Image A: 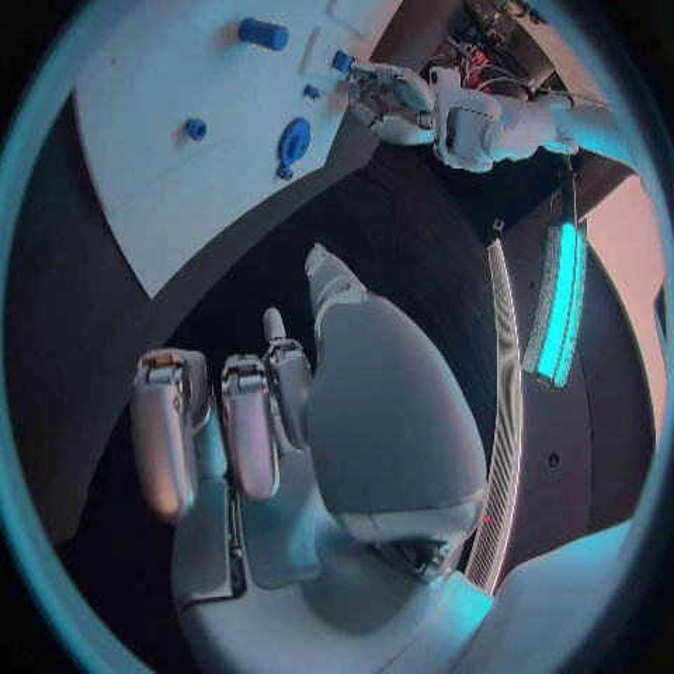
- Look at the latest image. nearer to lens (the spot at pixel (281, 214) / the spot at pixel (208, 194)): spot at pixel (208, 194)
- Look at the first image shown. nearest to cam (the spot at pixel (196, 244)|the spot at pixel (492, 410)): spot at pixel (196, 244)
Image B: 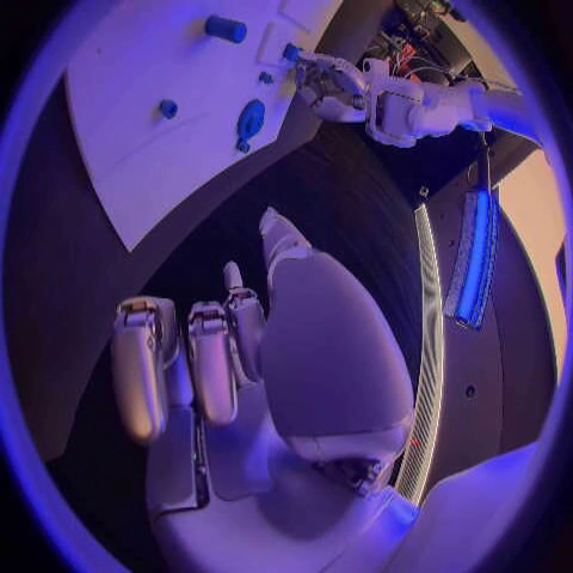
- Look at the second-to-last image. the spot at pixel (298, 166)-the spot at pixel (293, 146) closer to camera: spot at pixel (293, 146)
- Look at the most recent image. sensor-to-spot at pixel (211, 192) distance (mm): 285
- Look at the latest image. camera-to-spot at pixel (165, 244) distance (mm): 242
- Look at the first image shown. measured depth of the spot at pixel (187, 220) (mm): 152
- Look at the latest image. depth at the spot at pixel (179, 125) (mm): 121
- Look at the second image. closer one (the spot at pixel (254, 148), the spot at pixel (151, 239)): spot at pixel (151, 239)
